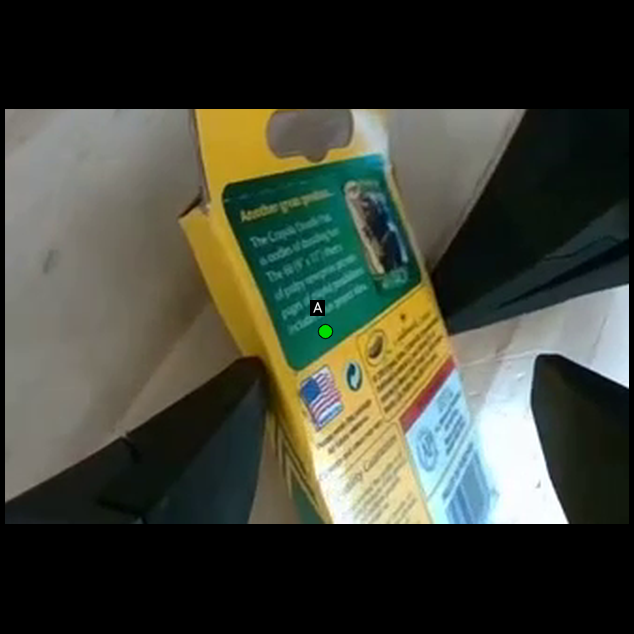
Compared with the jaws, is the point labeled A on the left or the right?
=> Left
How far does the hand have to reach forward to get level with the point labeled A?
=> 0.4 inches
